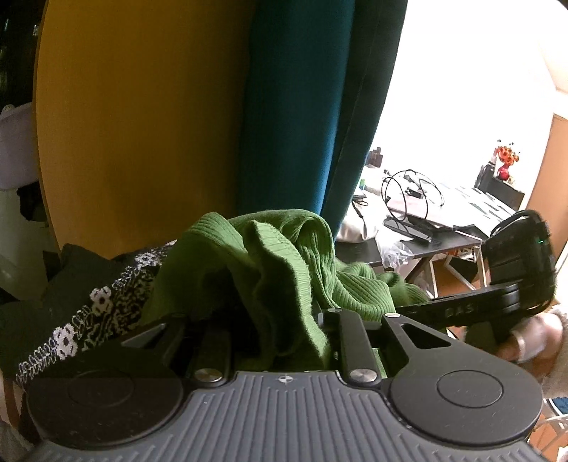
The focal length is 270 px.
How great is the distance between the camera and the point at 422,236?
2.490 feet

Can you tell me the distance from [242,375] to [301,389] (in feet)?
0.05

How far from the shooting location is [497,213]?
117.3 centimetres

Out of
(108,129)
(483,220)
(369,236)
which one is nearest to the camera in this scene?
(108,129)

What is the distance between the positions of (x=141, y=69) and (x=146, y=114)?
0.06 metres

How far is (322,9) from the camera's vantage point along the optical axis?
0.684 feet

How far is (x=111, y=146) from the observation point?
0.882 feet

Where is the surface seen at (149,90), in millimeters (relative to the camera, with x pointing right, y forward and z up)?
(-160, 248, 170)

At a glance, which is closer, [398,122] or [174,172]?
[174,172]

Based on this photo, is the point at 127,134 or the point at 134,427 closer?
the point at 134,427

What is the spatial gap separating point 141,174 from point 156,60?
0.15 m

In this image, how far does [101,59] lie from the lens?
200mm

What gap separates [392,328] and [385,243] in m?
0.64

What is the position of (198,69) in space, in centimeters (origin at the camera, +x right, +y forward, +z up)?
(-10.2, 25.7, 19.5)

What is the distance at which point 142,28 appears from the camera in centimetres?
19.9

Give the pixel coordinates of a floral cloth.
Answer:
(89, 313)

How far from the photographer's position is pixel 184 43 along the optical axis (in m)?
0.23

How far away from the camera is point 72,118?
0.23m
